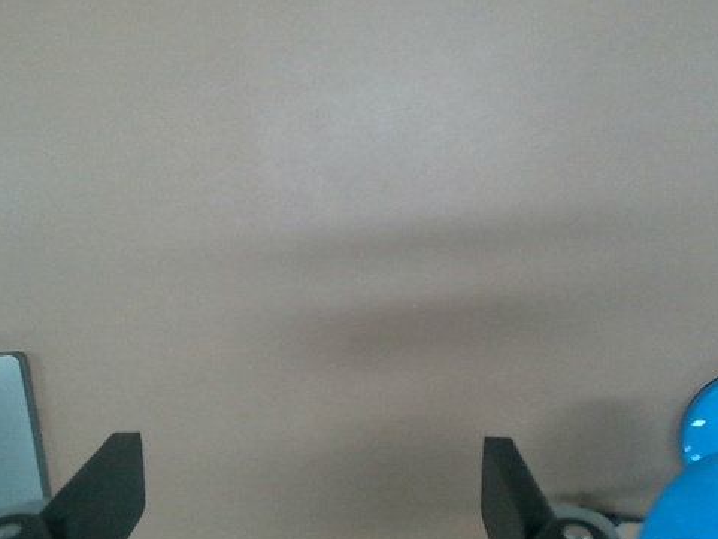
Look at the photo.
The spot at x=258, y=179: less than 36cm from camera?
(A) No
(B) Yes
(A)
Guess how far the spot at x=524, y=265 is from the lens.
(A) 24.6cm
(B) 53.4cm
(B)
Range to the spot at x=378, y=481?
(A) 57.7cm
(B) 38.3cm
(A)
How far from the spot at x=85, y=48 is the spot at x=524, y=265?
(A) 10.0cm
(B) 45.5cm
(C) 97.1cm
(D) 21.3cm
(B)
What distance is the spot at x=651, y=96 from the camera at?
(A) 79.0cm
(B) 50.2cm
(B)
